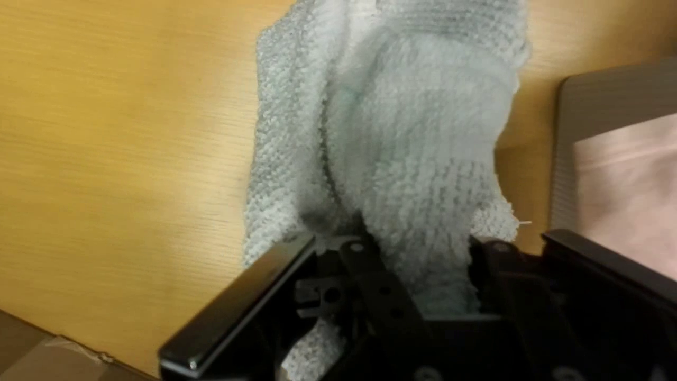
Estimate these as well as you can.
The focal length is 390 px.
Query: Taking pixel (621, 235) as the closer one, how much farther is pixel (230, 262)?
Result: Around 168 mm
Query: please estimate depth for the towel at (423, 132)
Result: Around 137 mm
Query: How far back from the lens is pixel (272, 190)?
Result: Around 181 mm
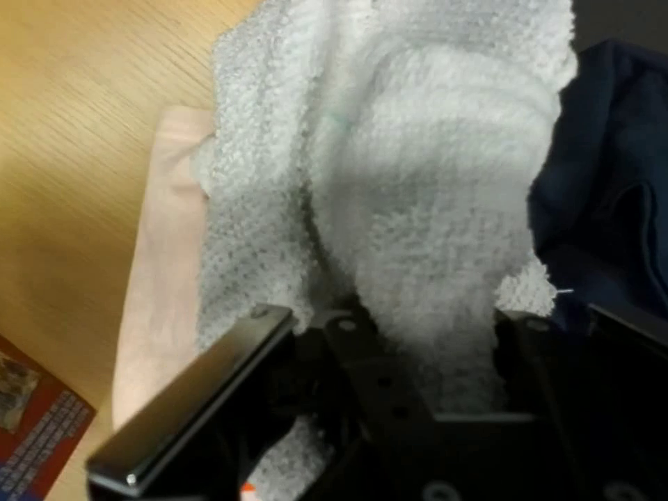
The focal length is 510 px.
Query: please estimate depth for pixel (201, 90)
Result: Around 401 mm
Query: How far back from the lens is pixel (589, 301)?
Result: Around 289 mm
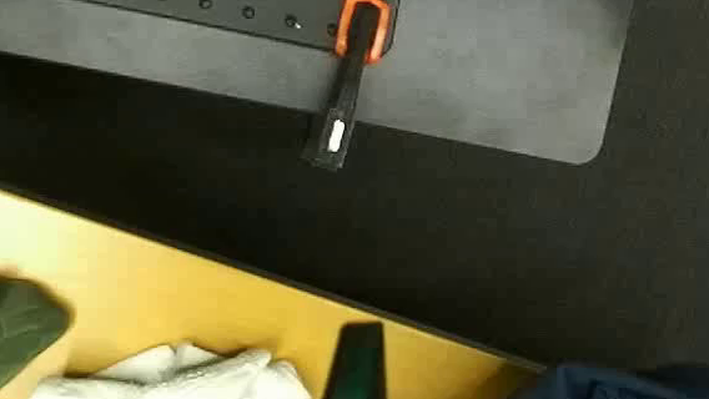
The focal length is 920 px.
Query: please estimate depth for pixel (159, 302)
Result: Around 681 mm
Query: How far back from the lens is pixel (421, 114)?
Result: Around 578 mm
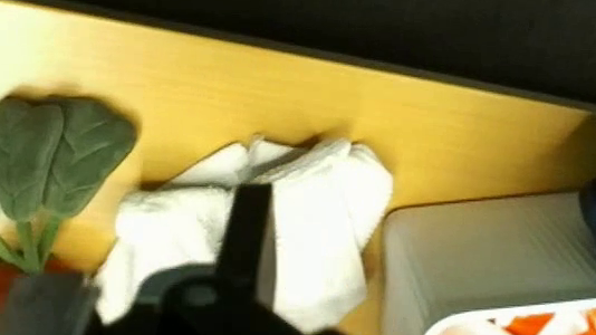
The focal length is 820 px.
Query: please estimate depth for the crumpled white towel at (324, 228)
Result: Around 567 mm
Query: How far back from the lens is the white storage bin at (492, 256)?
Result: Around 529 mm
